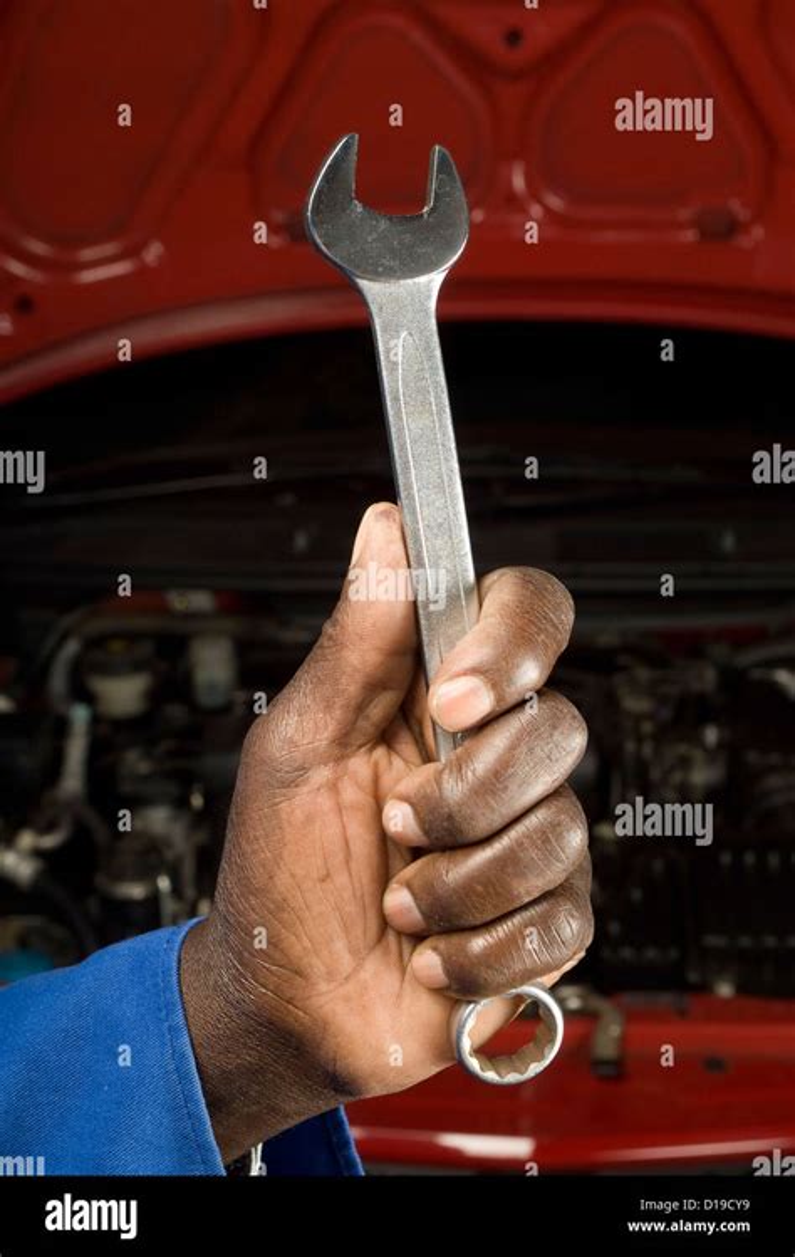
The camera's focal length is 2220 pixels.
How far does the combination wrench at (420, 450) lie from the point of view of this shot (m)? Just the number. 0.48
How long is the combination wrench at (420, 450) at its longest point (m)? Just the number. 0.21
